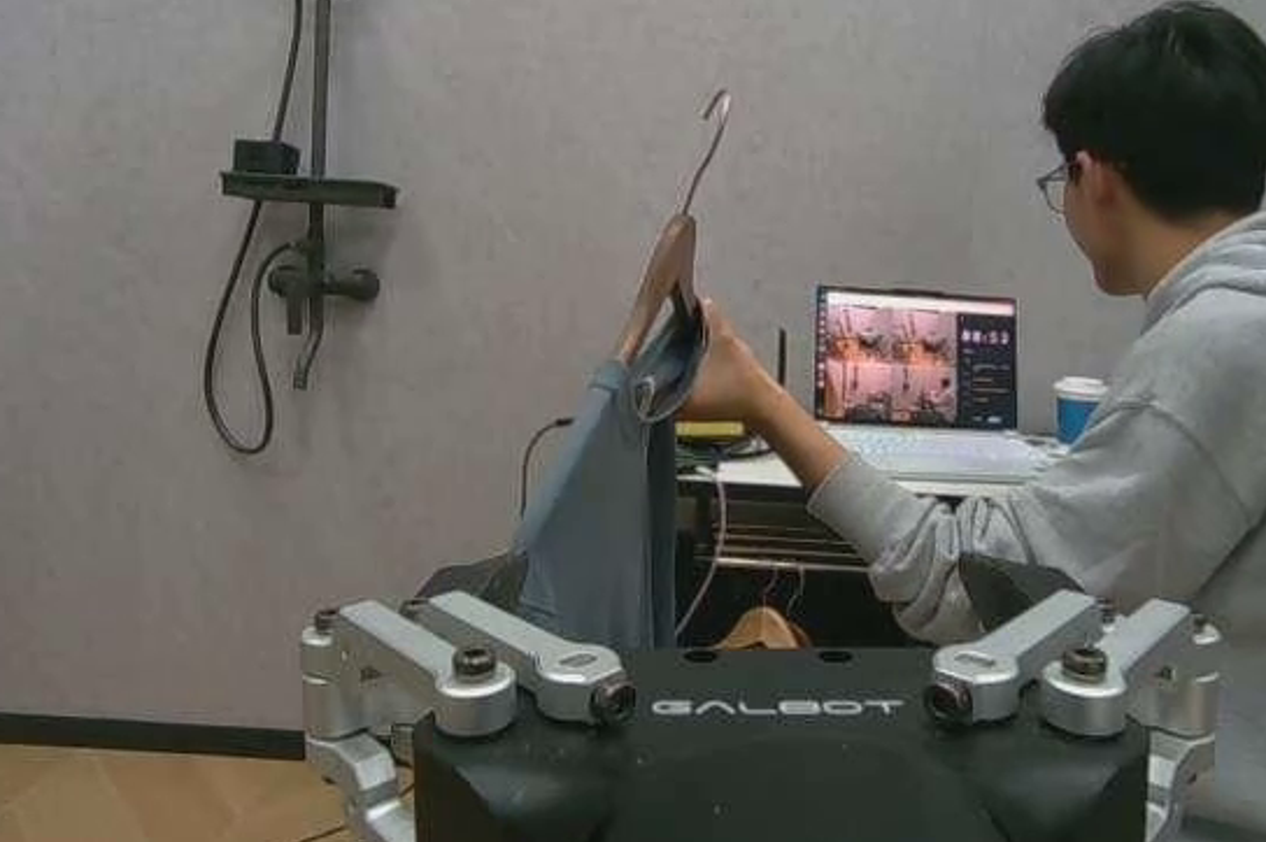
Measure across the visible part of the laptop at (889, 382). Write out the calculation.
Physical span ~ 34.3 cm
Edges: (815, 380), (1015, 387)
Span in pixels = sqrt((1015 - 815)**2 + (387 - 380)**2) = 200 px
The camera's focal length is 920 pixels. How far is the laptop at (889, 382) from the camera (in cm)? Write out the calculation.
Distance from the camera = focal length * physical span / span in pixels = 920 * 34.3 / 200 = 157.8 cm
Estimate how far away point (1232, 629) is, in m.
0.683
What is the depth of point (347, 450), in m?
1.730
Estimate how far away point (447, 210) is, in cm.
168.6
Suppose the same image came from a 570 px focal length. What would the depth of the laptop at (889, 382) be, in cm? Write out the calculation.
Distance from the camera = focal length * physical span / span in pixels = 570 * 34.3 / 200 = 97.8 cm
